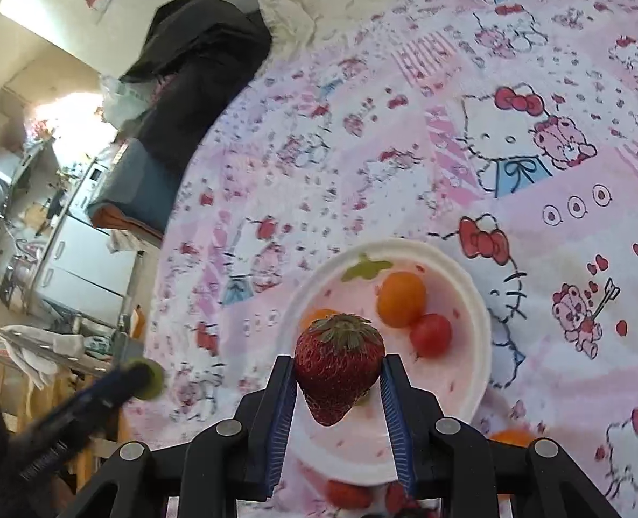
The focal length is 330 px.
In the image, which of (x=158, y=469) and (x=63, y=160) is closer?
(x=158, y=469)

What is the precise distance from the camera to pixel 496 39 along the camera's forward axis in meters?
0.296

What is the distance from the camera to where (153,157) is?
595 mm

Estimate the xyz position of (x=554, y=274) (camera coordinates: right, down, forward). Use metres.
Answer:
(0.158, 0.008, 0.182)

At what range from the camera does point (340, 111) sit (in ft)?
1.440

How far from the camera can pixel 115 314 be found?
222.4cm

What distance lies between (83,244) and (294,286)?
2597 millimetres

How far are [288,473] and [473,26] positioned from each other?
56.1 cm

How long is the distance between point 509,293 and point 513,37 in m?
0.318

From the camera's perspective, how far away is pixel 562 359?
0.161m

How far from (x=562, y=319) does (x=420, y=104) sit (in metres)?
0.280

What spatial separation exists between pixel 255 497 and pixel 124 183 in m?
0.617

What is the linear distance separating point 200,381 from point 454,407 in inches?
11.77

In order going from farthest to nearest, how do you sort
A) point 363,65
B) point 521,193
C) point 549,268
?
point 363,65, point 521,193, point 549,268

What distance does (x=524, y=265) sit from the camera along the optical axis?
0.200 m

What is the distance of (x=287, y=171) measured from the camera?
446mm

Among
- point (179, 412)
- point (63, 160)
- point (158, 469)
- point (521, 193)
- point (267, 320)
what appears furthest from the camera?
point (63, 160)

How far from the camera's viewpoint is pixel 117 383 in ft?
0.527

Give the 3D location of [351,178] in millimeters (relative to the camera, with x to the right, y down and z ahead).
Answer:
(35, -90, 363)

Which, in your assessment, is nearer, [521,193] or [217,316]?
[521,193]

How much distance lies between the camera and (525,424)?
6.16 inches

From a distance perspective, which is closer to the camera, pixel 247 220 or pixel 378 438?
pixel 378 438

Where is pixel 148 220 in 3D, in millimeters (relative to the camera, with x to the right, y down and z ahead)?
(-314, -74, 554)
